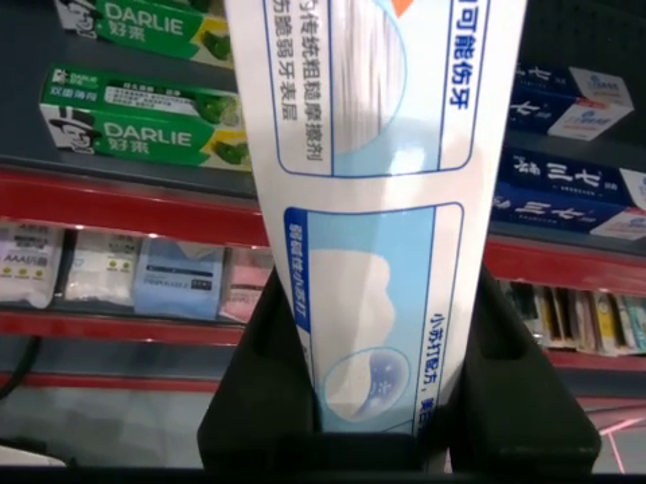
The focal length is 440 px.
The depth at the spot at x=573, y=425 is 6.5 cm.
The spot at x=411, y=85 appears at a camera distance of 5.4 cm.
The distance between the camera and the spot at x=86, y=176 comes out to 29.7 cm.
The spot at x=113, y=101 lies at roughly 27.2 cm from the camera.
The 3D distance between the spot at x=19, y=102 and the spot at x=137, y=73 comes to 8.2 cm.
The distance between the lens and the spot at x=137, y=73 is 33.8 cm.
The straight-line distance between the spot at x=572, y=123 and the spot at x=411, y=85 is 43.8 cm.
